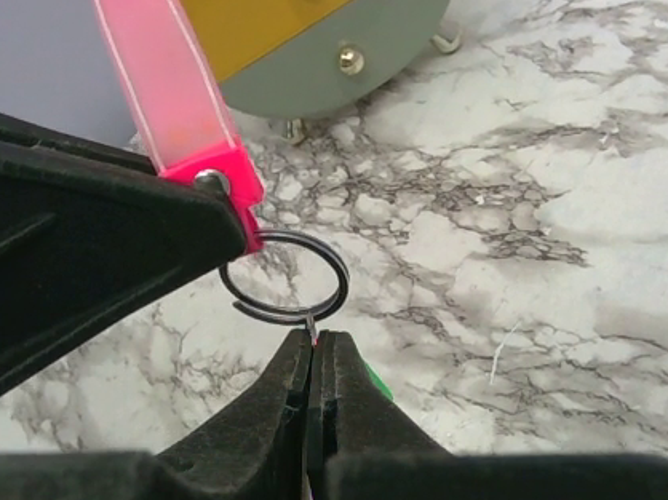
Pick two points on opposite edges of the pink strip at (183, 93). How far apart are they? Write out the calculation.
Actual size ≈ 1.8 cm
Edge pixels: (133, 116), (214, 80)
Apparent size = √((214 − 133)² + (116 − 80)²) = 89 px
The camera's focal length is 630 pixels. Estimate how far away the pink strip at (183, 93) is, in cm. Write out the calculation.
Distance from the camera = focal length × actual size / apparent size = 630 × 1.8 / 89 = 12.7 cm
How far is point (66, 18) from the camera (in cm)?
67.5
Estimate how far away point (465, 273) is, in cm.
39.6
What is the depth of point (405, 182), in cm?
46.8
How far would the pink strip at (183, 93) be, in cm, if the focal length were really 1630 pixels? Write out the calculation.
Distance from the camera = focal length × actual size / apparent size = 1630 × 1.8 / 89 = 33.0 cm
